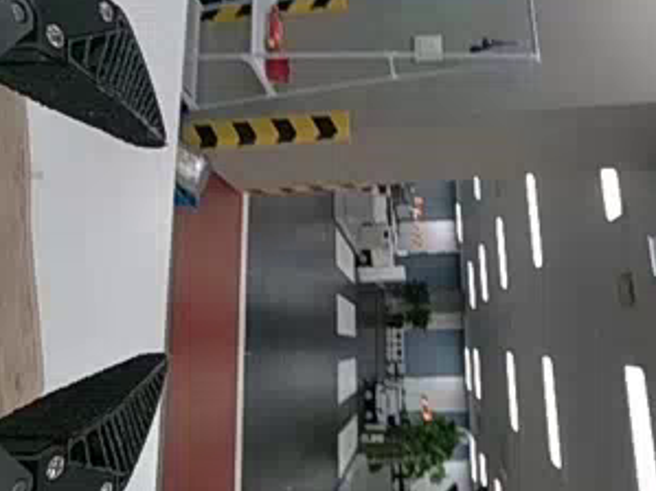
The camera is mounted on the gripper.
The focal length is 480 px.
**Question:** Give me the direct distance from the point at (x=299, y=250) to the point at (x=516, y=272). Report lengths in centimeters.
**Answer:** Approximately 404.0 centimeters.

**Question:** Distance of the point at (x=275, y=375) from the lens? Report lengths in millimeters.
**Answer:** Close to 3710 millimeters.

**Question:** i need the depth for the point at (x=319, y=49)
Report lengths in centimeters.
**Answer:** The point at (x=319, y=49) sits about 222.2 centimeters away.

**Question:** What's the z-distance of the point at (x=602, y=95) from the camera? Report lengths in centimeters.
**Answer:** Approximately 191.7 centimeters.

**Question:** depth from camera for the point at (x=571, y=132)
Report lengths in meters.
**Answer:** Depth: 2.145 meters.

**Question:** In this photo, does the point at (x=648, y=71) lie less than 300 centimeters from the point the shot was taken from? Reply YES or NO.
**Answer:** YES.

